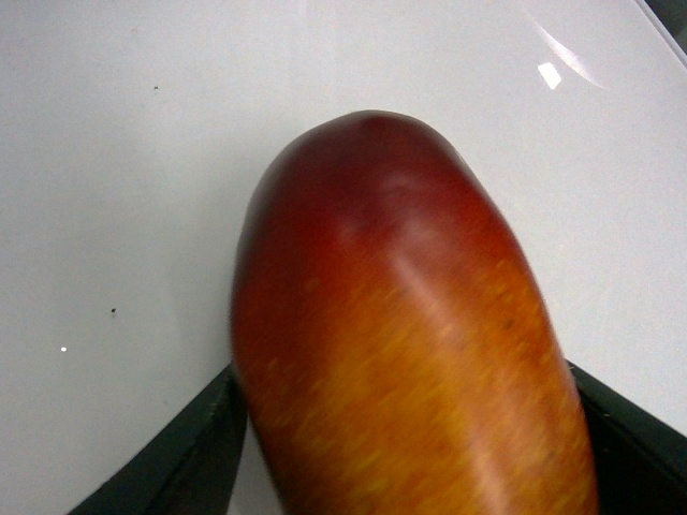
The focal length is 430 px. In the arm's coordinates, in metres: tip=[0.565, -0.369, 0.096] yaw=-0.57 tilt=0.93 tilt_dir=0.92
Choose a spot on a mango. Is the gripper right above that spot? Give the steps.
Mango: pixel (397, 343)
Spot straight below the gripper: (391, 364)
Error right in the picture: about -0.006 m
Error up in the picture: about -0.004 m
Picture right, in the arm's axes = (cos(yaw), sin(yaw)) = (cos(-0.57), sin(-0.57)) = (0.842, -0.540)
Picture up, in the arm's axes = (-sin(yaw), cos(yaw)) = (0.540, 0.842)
Move = error right * picture right + error up * picture up = -0.006 * (0.842, -0.540) + (-0.004) * (0.540, 0.842) = (-0.007, 0.000) m
Target = tip + move = (0.565, -0.369) + (-0.007, 0.000) = (0.558, -0.369) m
Distance to move = sqrt((-0.007)^2 + 0.000^2) = 0.007 m
Lined up (within 0.02 m)? 0.007 < 0.02, so yes
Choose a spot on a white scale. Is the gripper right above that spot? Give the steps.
White scale: pixel (119, 162)
Spot straight below the gripper: (391, 364)
Error right in the picture: about -0.073 m
Error up in the picture: about 0.059 m
Picture right, in the arm's axes = (cos(yaw), sin(yaw)) = (cos(-0.57), sin(-0.57)) = (0.842, -0.540)
Picture up, in the arm's axes = (-sin(yaw), cos(yaw)) = (0.540, 0.842)
Move = error right * picture right + error up * picture up = -0.073 * (0.842, -0.540) + 0.059 * (0.540, 0.842) = (-0.030, 0.089) m
Target = tip + move = (0.565, -0.369) + (-0.030, 0.089) = (0.535, -0.280) m
Distance to move = sqrt((-0.030)^2 + 0.089^2) = 0.094 m
Lined up (within 0.02 m)? 0.094 >= 0.02, so no
